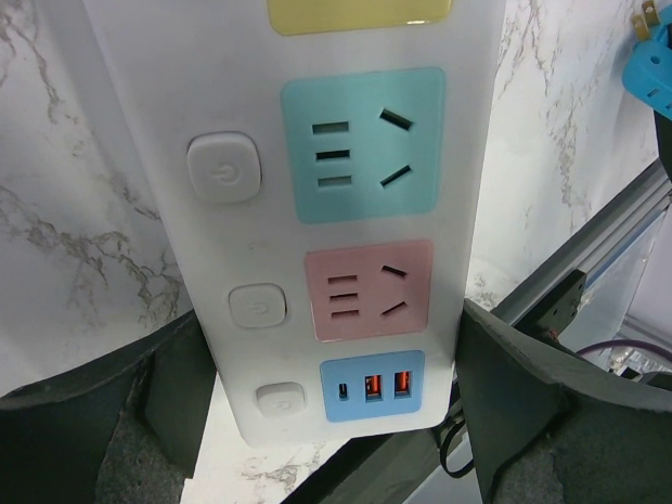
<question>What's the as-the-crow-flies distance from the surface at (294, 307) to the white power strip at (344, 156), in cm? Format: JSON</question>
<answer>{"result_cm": 4.4}</answer>
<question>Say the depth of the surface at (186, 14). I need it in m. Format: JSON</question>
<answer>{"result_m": 0.078}</answer>
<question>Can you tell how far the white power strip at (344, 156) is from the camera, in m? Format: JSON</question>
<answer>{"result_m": 0.096}</answer>
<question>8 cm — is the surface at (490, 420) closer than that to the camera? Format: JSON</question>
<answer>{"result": false}</answer>
